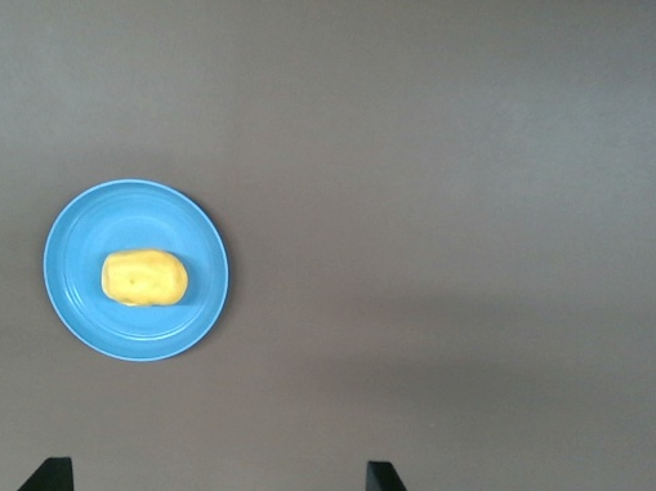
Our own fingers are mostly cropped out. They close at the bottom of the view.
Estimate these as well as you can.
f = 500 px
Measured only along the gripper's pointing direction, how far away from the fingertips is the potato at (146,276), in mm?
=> 343 millimeters
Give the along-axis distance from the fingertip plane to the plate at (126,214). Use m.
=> 0.385 meters
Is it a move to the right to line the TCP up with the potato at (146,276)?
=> no
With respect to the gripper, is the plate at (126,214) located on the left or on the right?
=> left
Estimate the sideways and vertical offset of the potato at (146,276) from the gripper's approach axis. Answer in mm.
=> 97 millimeters left, 35 millimeters up
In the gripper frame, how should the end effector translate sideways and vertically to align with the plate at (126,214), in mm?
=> 125 millimeters left, 98 millimeters up
